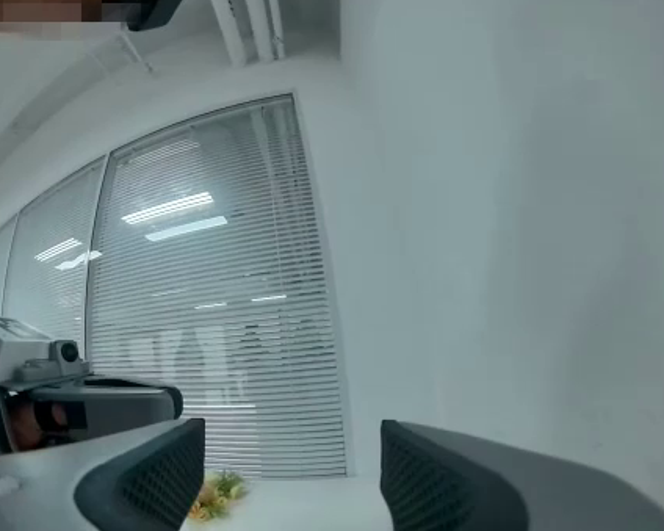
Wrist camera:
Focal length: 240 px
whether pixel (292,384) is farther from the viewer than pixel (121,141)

No

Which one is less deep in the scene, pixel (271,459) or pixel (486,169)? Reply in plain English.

Of pixel (271,459) and pixel (486,169), the camera is closer to pixel (486,169).

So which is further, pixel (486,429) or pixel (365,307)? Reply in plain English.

Of pixel (486,429) and pixel (365,307), the more distant from the viewpoint is pixel (365,307).

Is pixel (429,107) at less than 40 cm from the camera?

No

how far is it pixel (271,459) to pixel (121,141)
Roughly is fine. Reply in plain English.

Between pixel (271,459) and pixel (121,141), the distance is 185 cm.

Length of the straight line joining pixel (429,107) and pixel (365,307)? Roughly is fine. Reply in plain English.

The real-world distance between pixel (429,107) and pixel (365,307) is approximately 63 cm.

